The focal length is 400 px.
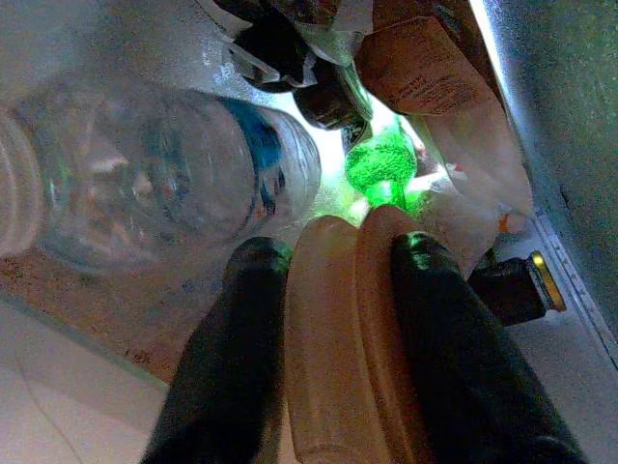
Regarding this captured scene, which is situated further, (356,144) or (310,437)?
(356,144)

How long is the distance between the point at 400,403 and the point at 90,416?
80 mm

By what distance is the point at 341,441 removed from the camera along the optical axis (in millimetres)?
66

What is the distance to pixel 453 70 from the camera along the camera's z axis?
0.809ft

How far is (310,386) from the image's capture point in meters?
0.072

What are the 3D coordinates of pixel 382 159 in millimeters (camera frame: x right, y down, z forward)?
(61, -60, 336)

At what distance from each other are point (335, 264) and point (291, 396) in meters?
0.029

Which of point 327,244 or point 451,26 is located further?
point 451,26

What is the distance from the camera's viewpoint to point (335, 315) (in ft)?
0.256

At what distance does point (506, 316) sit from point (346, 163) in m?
0.230

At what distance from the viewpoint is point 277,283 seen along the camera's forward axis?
7.9cm

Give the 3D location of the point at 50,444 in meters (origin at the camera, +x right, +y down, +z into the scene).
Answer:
(-0.061, 0.050, 0.092)

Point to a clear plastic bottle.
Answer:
(145, 184)

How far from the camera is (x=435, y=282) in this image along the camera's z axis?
0.075m

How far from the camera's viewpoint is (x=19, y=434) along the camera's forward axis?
0.288 ft

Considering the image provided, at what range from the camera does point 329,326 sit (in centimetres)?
7.7

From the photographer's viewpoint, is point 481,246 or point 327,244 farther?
point 481,246
